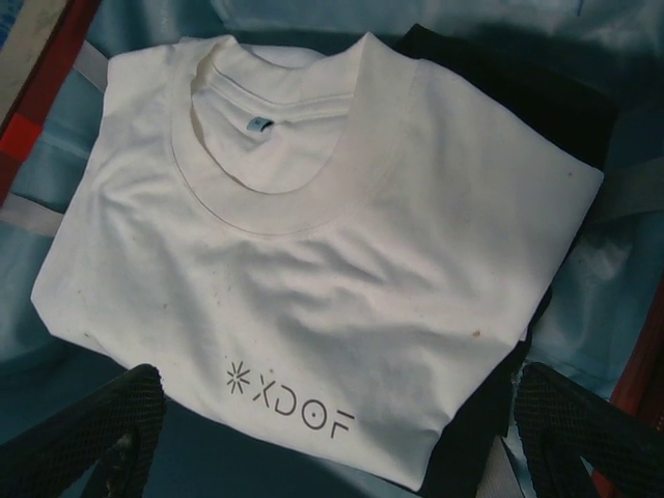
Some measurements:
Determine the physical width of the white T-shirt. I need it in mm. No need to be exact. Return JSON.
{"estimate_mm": 219}

